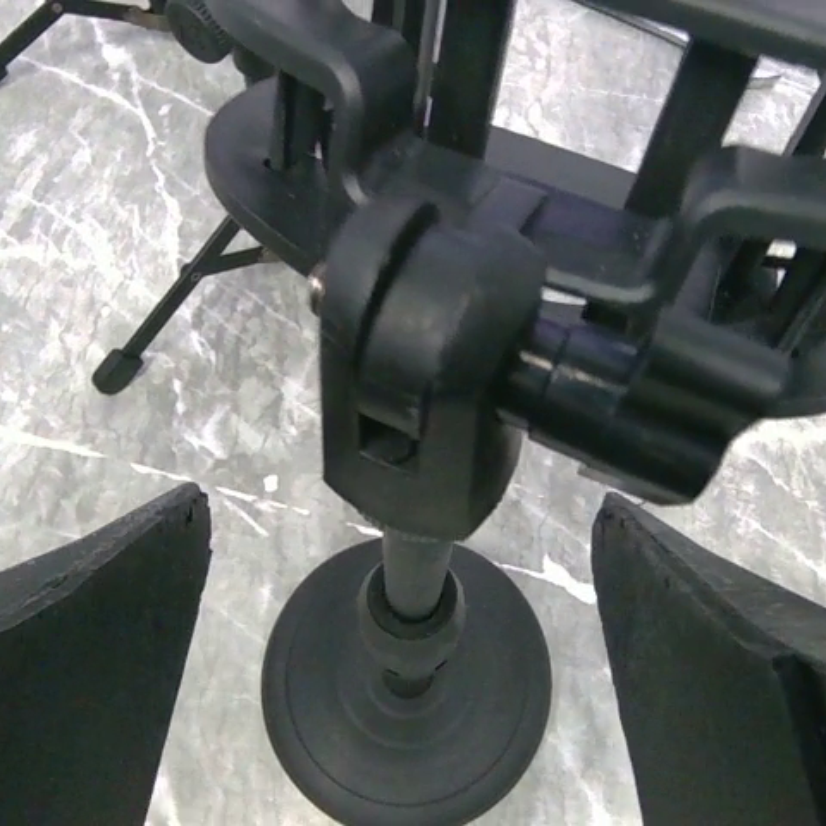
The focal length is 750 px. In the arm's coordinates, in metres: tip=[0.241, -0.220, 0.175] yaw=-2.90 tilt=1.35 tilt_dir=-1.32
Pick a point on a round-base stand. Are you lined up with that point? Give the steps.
Round-base stand: pixel (394, 761)
Spot straight below the gripper: (418, 643)
Offset right in the image ≈ -0.008 m
Offset up in the image ≈ -0.043 m
Image right, in the arm's axes = (cos(yaw), sin(yaw)) = (cos(-2.90), sin(-2.90)) = (-0.971, -0.239)
Image up, in the arm's axes = (-sin(yaw), cos(yaw)) = (0.239, -0.971)
Move = offset right × image right + offset up × image up = -0.008 × (-0.971, -0.239) + (-0.043) × (0.239, -0.971) = (-0.003, 0.044) m
New position = tip + move = (0.241, -0.220) + (-0.003, 0.044) = (0.238, -0.176) m
Length of the move = √((-0.003)² + 0.044²) = 0.044 m
Lined up (within 0.02 m)? 0.044 ≥ 0.02, so no
